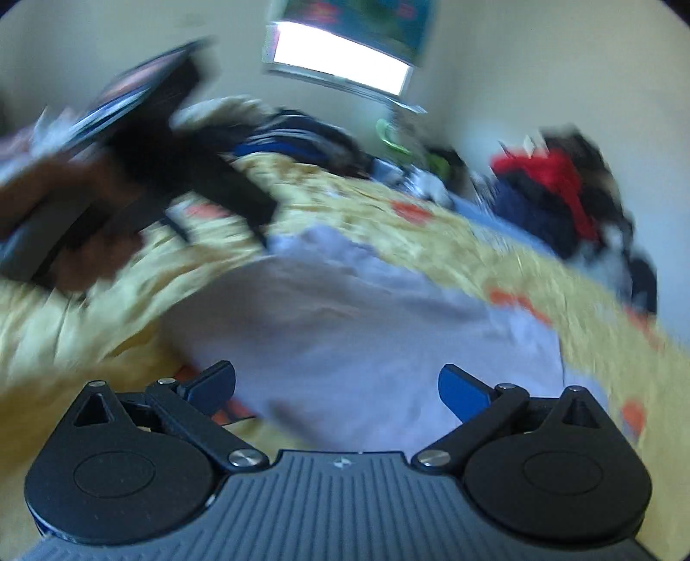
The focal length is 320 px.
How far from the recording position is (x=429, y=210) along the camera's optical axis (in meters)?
0.68

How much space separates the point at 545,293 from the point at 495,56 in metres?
2.72

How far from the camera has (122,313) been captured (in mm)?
201

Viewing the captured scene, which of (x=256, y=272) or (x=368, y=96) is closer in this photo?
(x=256, y=272)

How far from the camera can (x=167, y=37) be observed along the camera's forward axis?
4.182 feet

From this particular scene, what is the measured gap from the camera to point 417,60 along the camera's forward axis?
6.792 feet

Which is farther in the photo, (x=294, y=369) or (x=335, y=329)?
(x=335, y=329)

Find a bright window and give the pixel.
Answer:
(341, 59)

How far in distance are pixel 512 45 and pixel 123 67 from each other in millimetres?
2900

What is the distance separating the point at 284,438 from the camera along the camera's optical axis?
0.16 m

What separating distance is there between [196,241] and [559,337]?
446 millimetres

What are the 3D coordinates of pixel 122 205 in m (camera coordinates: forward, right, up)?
(0.150, -0.125, 0.048)

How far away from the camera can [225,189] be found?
201 millimetres

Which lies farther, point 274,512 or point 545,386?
point 545,386

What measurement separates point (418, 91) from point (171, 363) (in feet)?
9.11

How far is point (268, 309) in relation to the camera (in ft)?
0.77

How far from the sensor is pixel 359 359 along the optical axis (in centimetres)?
22.2

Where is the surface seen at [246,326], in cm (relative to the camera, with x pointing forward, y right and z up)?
(21.8, -6.5, -2.6)
